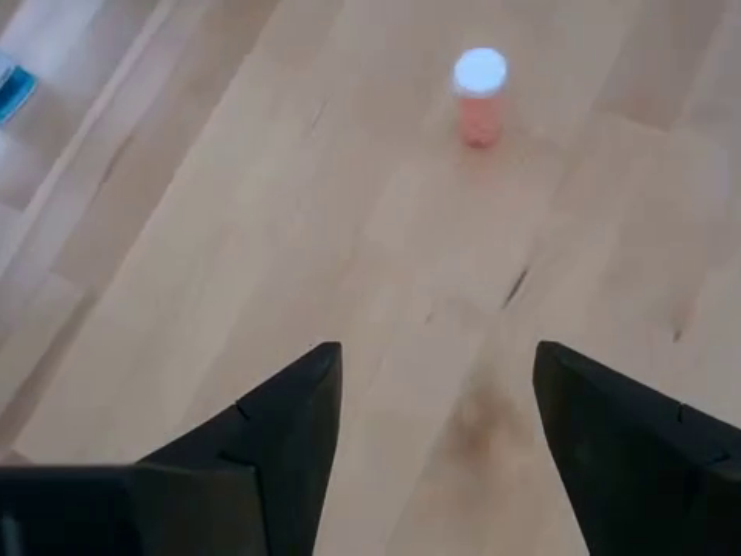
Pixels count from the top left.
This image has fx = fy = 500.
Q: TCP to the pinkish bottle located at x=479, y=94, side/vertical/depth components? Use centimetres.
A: 3.5 right, 5.8 up, 17.6 forward
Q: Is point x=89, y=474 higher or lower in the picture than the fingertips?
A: lower
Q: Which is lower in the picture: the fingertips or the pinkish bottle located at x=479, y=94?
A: the fingertips
